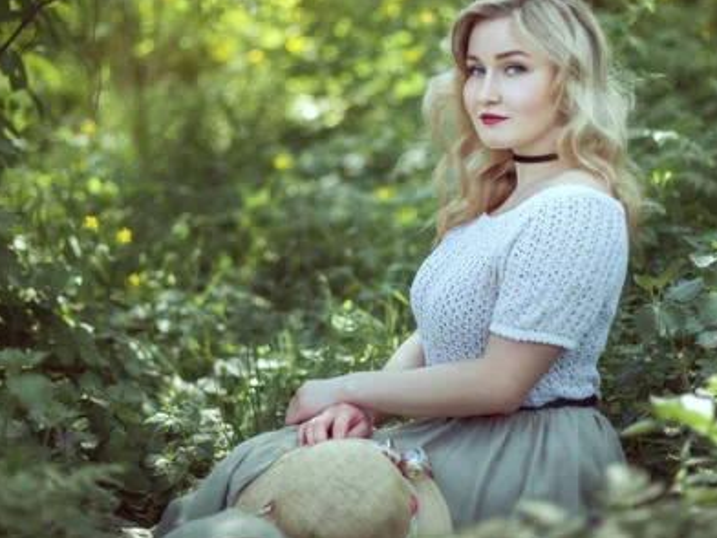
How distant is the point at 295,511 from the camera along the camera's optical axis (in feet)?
7.11

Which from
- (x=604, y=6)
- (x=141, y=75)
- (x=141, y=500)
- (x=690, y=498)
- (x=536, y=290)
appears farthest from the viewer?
(x=141, y=75)

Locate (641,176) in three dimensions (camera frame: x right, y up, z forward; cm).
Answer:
(80, 26, 316)

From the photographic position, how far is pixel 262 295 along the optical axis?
186 inches

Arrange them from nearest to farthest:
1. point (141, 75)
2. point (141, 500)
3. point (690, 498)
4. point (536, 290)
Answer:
point (690, 498) < point (536, 290) < point (141, 500) < point (141, 75)

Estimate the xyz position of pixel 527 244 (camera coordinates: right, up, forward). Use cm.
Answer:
(35, 5, 229)

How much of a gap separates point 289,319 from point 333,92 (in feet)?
11.2

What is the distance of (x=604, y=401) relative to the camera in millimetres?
2872

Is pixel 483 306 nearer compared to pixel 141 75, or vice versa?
pixel 483 306

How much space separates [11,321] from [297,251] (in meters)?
1.77

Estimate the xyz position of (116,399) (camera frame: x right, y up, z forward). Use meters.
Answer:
(-0.66, -0.35, 3.06)

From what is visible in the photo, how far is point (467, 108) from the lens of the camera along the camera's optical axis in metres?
2.69

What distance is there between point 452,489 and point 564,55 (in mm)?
974

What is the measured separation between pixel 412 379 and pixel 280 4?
4.65 meters

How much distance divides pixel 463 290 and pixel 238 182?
12.2ft

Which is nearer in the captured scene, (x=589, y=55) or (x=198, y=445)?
(x=589, y=55)

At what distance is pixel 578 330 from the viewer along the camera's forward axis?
2280mm

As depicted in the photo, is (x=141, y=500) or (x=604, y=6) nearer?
(x=141, y=500)

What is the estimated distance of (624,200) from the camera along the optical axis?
2622 mm

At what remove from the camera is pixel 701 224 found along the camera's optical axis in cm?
360

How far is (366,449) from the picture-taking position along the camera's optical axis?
2.21m

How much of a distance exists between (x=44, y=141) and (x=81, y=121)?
68.3 inches

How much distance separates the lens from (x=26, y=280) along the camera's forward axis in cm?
313
